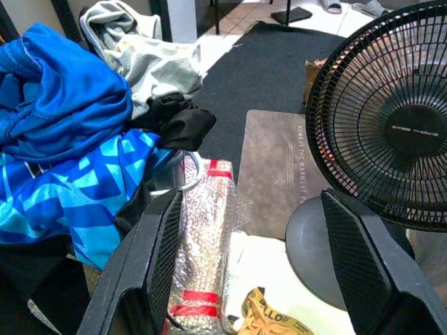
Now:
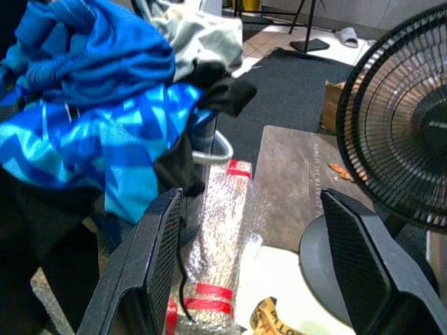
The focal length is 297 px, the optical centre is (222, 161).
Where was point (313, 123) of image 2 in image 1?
[297, 103]
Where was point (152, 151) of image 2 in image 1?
[111, 207]
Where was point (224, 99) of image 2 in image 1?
[181, 136]
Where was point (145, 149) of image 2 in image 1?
[104, 206]
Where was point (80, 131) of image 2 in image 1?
[40, 194]
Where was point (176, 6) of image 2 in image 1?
[128, 36]
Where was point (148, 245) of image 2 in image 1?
on the gripper
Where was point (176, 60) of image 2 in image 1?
[133, 98]
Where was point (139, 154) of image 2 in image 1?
[99, 212]
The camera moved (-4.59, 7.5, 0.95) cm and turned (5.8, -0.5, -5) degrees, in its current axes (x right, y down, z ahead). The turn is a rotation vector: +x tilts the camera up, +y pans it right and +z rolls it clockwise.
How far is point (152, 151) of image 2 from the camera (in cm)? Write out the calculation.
Same point in image 1: (111, 207)
Lens distortion: small
Without the rotation = (111, 207) rotated by (-5.8, 0.5, 5) degrees = (107, 228)
Disparity in y = 228 - 151 = 77 px
Pixels from centre = 228 - 161 = 67 px
Depth = (focal length · move down - pixels from centre · move ahead) / disparity = (297 · 7.5 - 67 · 0.95) / 77 = (2227.5 - 63.65) / 77 = 2163.85 / 77 = 28.1 cm
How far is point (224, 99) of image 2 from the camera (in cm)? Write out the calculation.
Same point in image 1: (181, 136)
Lens distortion: small
Without the rotation = (181, 136) rotated by (-5.8, 0.5, 5) degrees = (185, 163)
Disparity in y = 163 - 99 = 64 px
Pixels from centre = 163 - 161 = 2 px
Depth = (focal length · move down - pixels from centre · move ahead) / disparity = (297 · 7.5 - 2 · 0.95) / 64 = (2227.5 - 1.9) / 64 = 2225.6 / 64 = 34.8 cm
